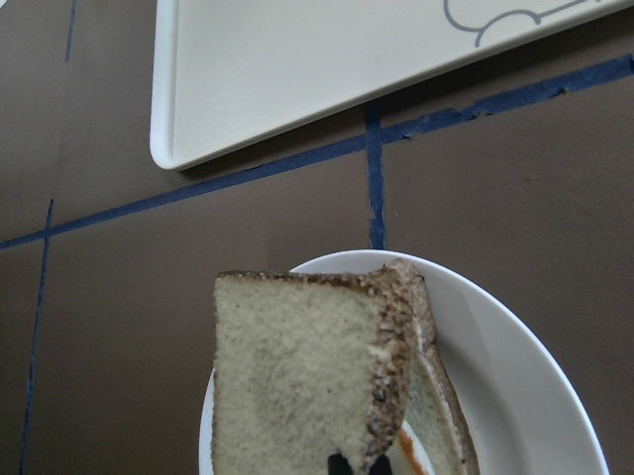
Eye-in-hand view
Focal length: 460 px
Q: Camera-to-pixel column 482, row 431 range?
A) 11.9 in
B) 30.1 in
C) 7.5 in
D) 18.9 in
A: C) 7.5 in
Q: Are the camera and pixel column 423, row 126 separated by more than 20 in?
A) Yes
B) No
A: B) No
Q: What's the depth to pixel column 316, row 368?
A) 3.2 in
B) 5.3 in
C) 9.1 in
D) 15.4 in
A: B) 5.3 in
